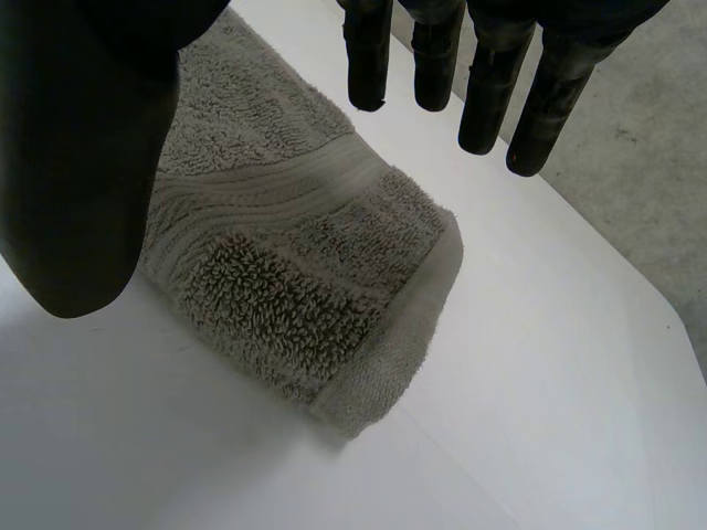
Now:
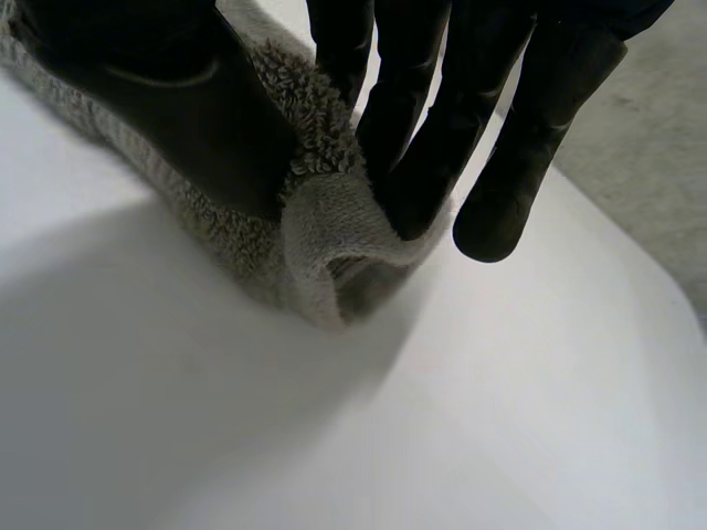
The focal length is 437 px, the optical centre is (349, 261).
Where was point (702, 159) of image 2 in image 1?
[697, 189]
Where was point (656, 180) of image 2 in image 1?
[654, 207]
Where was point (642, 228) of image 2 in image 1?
[639, 252]
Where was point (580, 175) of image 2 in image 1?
[581, 200]
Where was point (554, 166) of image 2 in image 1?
[555, 191]
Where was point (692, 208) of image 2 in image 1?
[687, 234]
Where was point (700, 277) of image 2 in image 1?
[695, 300]
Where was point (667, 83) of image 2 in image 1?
[665, 117]
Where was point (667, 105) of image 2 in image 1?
[665, 137]
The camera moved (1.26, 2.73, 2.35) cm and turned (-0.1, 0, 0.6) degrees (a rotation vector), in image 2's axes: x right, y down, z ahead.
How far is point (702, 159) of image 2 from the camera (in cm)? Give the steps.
Match in image 1: (697, 189)
Lens distortion: small
Corrected for the turn = (697, 189) rotated by (0.1, 0, -0.6) degrees = (696, 185)
Shift in y = 185 - 159 = 26 px
Pixels from centre = 185 - 261 = -76 px
Depth = (focal length * move down - pixels from centre * move ahead) / shift = (437 * 2.73 - (-76) * 2.35) / 26 = (1193.01 - (-178.6)) / 26 = 1371.61 / 26 = 52.8 cm
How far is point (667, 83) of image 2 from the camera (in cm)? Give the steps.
Match in image 1: (665, 117)
Lens distortion: small
Corrected for the turn = (665, 117) rotated by (0.1, 0, -0.6) degrees = (664, 113)
Shift in y = 113 - 83 = 30 px
Pixels from centre = 113 - 261 = -148 px
Depth = (focal length * move down - pixels from centre * move ahead) / shift = (437 * 2.73 - (-148) * 2.35) / 30 = (1193.01 - (-347.8)) / 30 = 1540.81 / 30 = 51.4 cm
